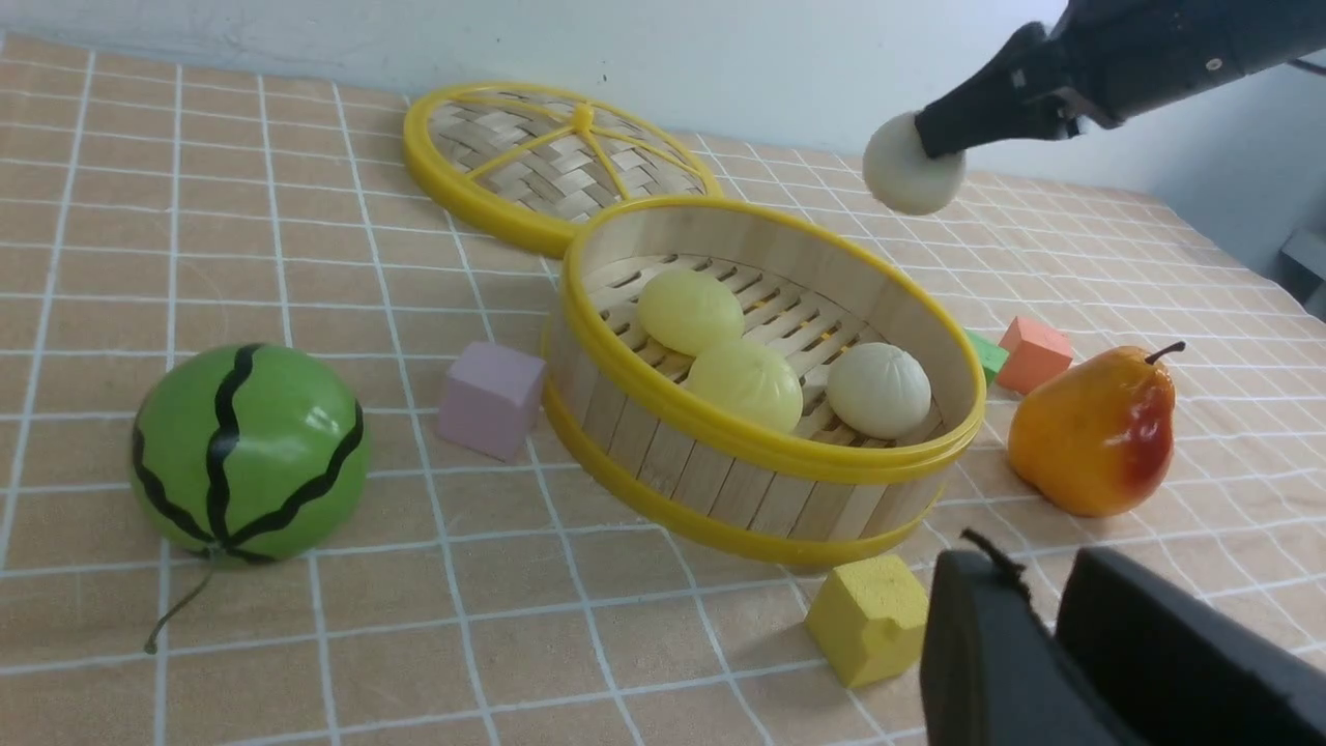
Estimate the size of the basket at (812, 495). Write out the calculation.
Physical size: about 19.3 cm
Edges: (560, 285), (945, 478)
Size in the image = sqrt((945 - 560)^2 + (478 - 285)^2) = 431 px
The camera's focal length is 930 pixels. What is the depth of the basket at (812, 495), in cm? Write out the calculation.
Depth = focal length * physical size / size in the image = 930 * 19.3 / 431 = 41.6 cm
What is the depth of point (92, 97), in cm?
55.2
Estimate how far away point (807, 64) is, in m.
0.784
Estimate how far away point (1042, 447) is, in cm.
49.1
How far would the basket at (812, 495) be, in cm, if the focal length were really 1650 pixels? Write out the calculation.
Depth = focal length * physical size / size in the image = 1650 * 19.3 / 431 = 73.9 cm
